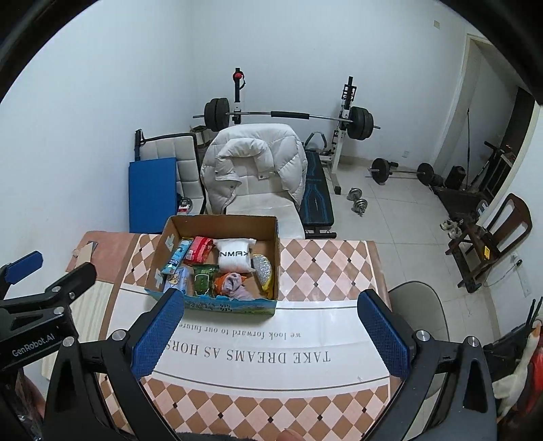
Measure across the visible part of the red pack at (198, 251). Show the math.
Physical span ≈ 9.0 cm
Edges: (192, 264), (205, 237)
Span in pixels = √((205 - 192)² + (264 - 237)²) = 30 px
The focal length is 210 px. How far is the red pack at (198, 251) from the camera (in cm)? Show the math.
Distance from the camera = focal length × physical span / span in pixels = 210 × 9.0 / 30 = 63.0 cm
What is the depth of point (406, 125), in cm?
184.0
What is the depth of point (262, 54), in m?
1.44
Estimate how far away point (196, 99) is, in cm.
176.3
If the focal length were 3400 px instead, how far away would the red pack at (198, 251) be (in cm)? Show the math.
Distance from the camera = focal length × physical span / span in pixels = 3400 × 9.0 / 30 = 1020.0 cm
